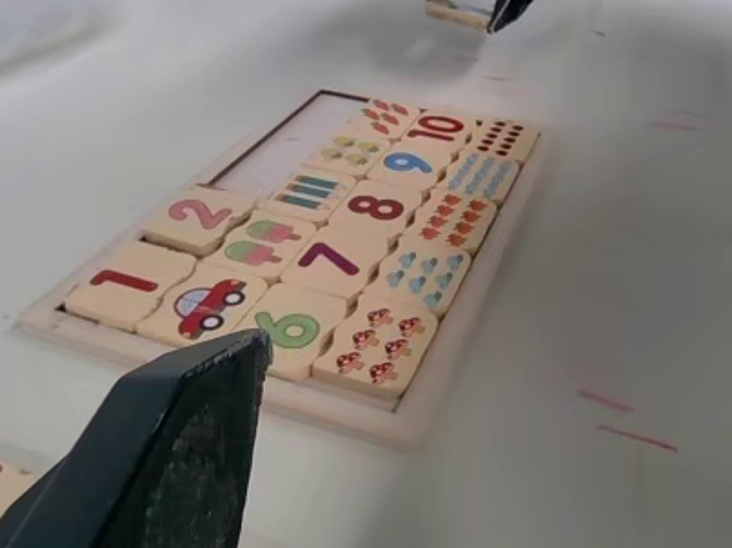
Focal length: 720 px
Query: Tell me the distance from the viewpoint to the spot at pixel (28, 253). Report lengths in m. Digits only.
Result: 0.257
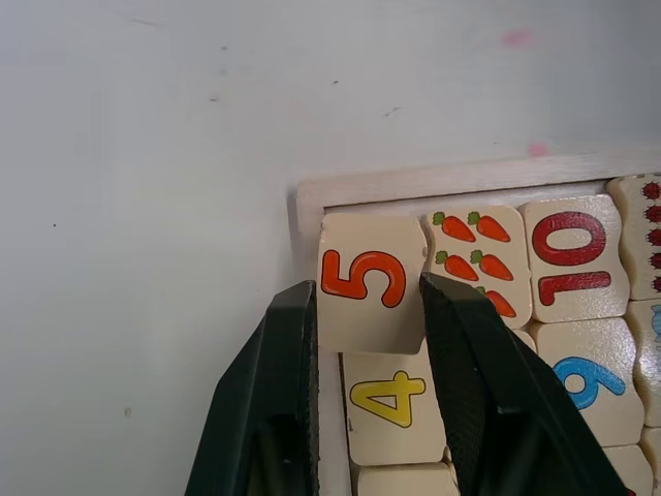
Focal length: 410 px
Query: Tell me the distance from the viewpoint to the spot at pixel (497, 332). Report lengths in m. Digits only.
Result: 0.072
